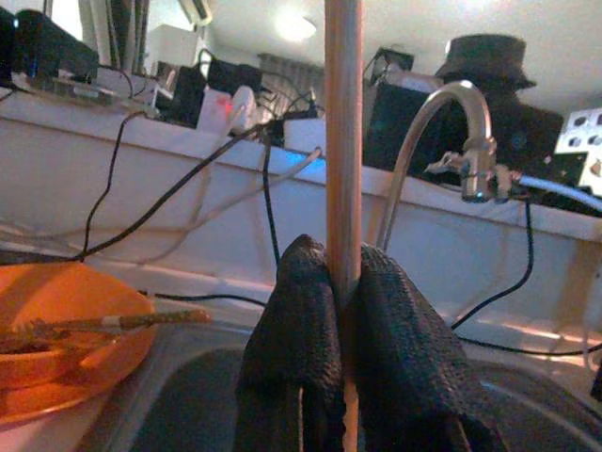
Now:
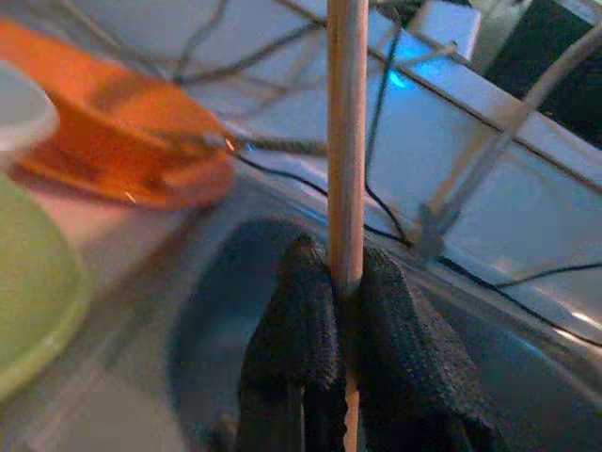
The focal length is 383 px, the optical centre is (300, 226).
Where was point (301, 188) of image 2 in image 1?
[233, 304]
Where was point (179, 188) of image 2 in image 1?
[99, 368]
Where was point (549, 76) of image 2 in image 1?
[402, 153]
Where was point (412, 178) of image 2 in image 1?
hidden
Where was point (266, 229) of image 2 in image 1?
[202, 365]
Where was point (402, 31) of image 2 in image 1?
[273, 150]
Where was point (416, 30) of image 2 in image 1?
[284, 146]
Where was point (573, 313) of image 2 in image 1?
[524, 330]
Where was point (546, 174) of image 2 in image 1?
[442, 222]
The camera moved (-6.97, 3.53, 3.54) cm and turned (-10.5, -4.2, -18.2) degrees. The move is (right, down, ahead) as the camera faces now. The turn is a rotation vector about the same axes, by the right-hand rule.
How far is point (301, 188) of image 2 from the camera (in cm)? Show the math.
Match in image 1: (233, 304)
Lens distortion: small
Corrected for the turn = (233, 304) rotated by (10.5, 4.2, 18.2) degrees = (253, 214)
Parallax in x = 253 - 301 = -48 px
Pixels from centre = 253 - 300 = -47 px
Depth = (focal length * move right - pixels from centre * move ahead) / parallax = (383 * (-6.97) - (-47) * 3.54) / (-48) = (-2669.51 - (-166.38)) / (-48) = -2503.13 / (-48) = 52.1 cm
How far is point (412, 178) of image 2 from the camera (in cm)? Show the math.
Match in image 1: hidden, so can't triangulate
Depth by eye ~ 48.7 cm
